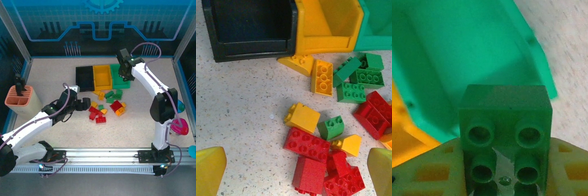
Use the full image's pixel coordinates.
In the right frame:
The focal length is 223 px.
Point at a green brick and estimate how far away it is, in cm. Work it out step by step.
Pixel: (504, 124)
Edge pixels: (461, 144), (549, 144)
Size in the image = 549 - 461 = 88 px
Actual size ≈ 3.1 cm
Depth = focal length · actual size / size in the image = 223 · 3.1 / 88 = 7.9 cm
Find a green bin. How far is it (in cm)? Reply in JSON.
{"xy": [452, 39], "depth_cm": 26.0}
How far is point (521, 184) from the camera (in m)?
0.083
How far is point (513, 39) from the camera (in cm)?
25.3
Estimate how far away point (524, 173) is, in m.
0.079
